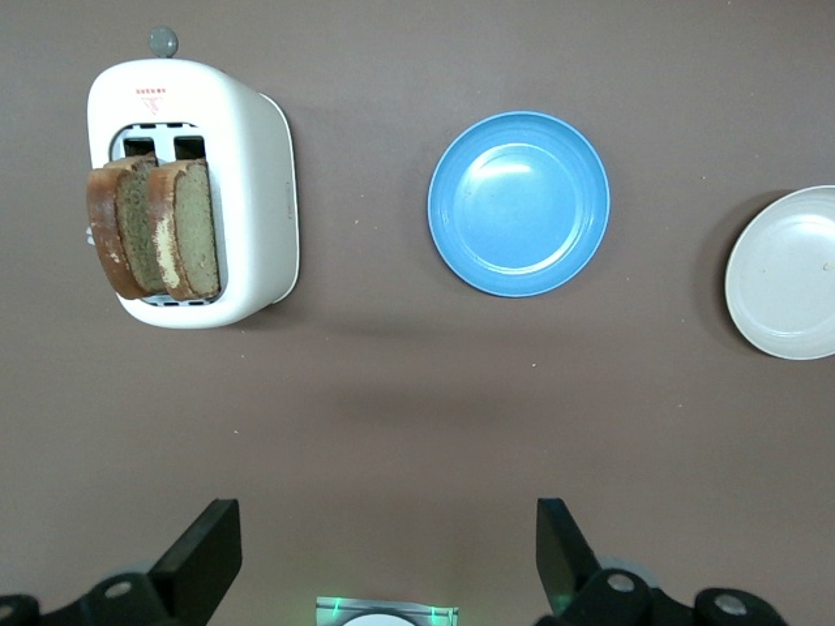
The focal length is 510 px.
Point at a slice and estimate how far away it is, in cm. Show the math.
Location: (178, 185)
Edge pixels: (175, 162), (190, 298)
Span in the image = √((190 - 175)² + (298 - 162)²) = 137 px
Physical span ≈ 9.9 cm
Distance = focal length · physical span / span in the image = 510 · 9.9 / 137 = 36.9 cm
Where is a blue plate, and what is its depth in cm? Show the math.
Location: (519, 185)
Edge pixels: (518, 111), (518, 296)
Span in the image = 296 - 111 = 185 px
Physical span ≈ 19.8 cm
Distance = focal length · physical span / span in the image = 510 · 19.8 / 185 = 54.6 cm
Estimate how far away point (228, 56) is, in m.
0.535
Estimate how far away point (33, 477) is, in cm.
64.7
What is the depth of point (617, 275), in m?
0.585
